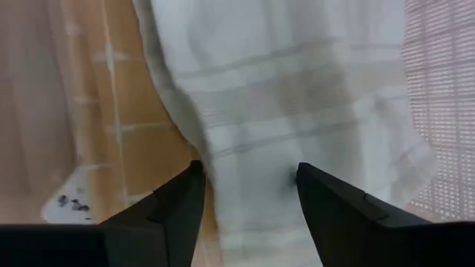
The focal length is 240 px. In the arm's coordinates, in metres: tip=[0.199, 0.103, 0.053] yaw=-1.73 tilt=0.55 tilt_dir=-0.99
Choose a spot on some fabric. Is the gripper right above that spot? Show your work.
Fabric: pixel (279, 77)
Spot straight below the gripper: (259, 175)
Offset right in the picture ≈ 0.008 m
Offset up in the picture ≈ 0.045 m
Picture right, in the arm's axes = (cos(yaw), sin(yaw)) = (cos(-1.73), sin(-1.73)) = (-0.159, -0.987)
Picture up, in the arm's axes = (-sin(yaw), cos(yaw)) = (0.987, -0.159)
Move = offset right · picture right + offset up · picture up = 0.008 · (-0.159, -0.987) + 0.045 · (0.987, -0.159) = (0.043, -0.015) m
Target = tip + move = (0.199, 0.103) + (0.043, -0.015) = (0.242, 0.088) m
Length of the move = √(0.043² + (-0.015)²) = 0.046 m
Lined up (within 0.02 m)? 0.046 ≥ 0.02, so no
